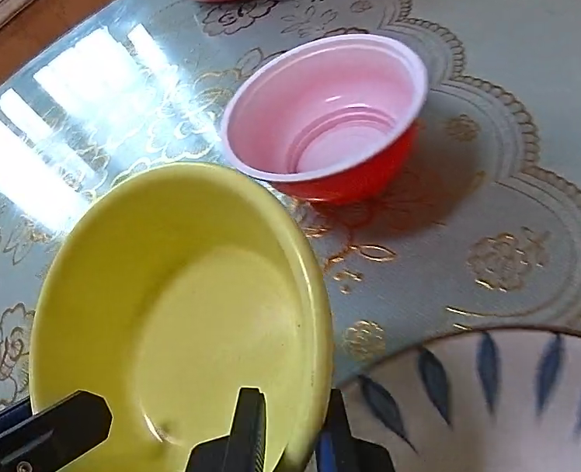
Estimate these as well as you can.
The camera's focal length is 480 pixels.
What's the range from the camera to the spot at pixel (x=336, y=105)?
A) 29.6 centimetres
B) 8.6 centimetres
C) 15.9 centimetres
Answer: A
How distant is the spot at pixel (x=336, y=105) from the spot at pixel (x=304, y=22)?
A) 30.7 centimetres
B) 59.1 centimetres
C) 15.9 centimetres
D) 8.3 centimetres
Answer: C
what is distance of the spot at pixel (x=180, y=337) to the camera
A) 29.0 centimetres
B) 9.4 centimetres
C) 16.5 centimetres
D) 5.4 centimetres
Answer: C
